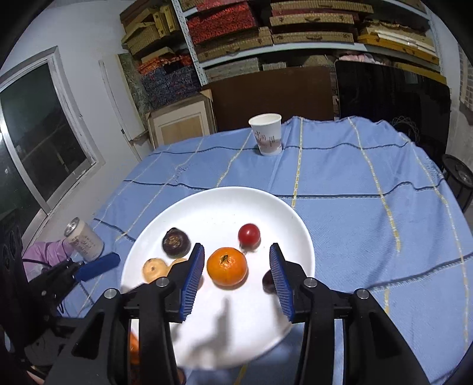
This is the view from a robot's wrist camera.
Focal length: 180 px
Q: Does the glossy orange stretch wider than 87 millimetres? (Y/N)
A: N.
